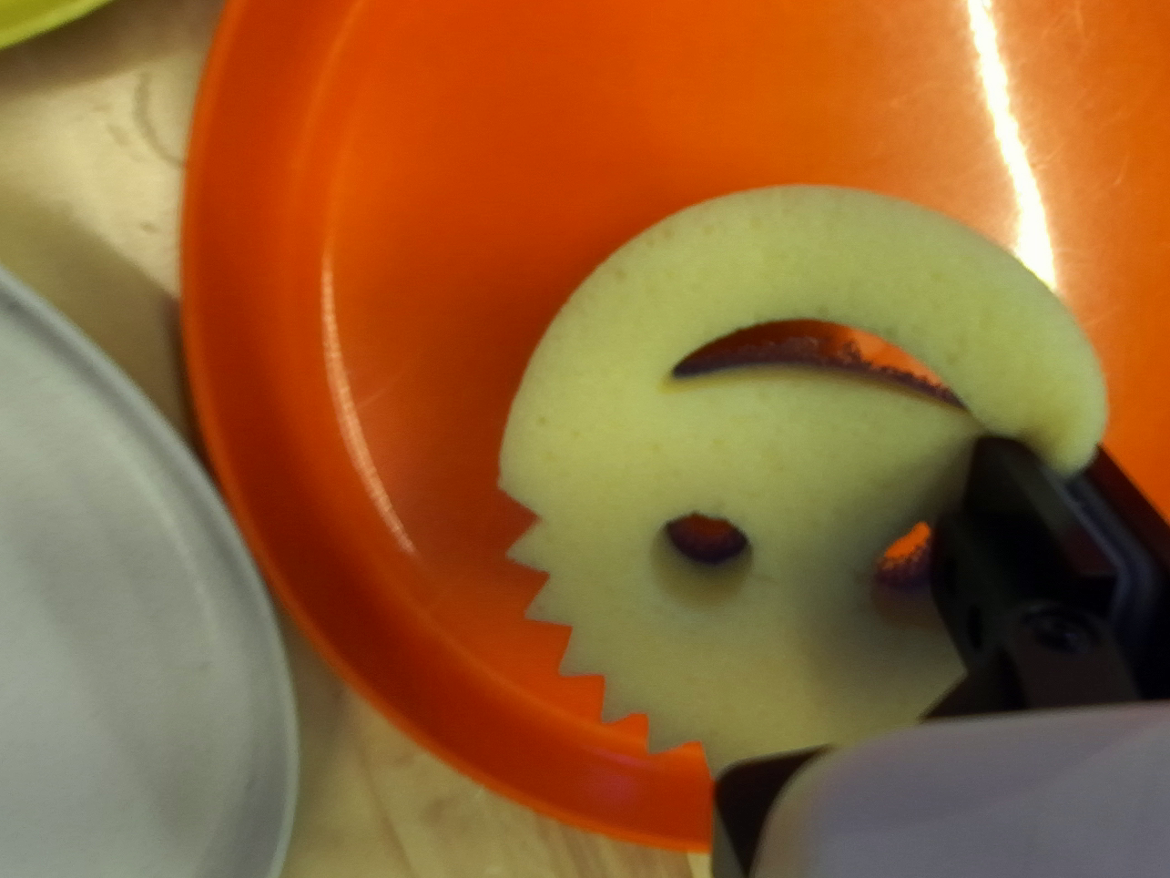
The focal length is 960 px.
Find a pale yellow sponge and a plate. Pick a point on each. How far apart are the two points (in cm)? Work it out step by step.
Pale yellow sponge: pixel (769, 657), depth ≈ 16.6 cm
Plate: pixel (448, 141), depth ≈ 19.2 cm
Gap in the image plane ≈ 11.6 cm
Depth gap = 19.2 - 16.6 = 2.6 cm
Distance = √(gap in the image plane² + depth gap²) = √(11.6² + 2.6²) = 11.9 cm
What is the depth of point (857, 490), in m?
0.15
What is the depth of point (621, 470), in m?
0.15
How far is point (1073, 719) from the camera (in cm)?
7.8
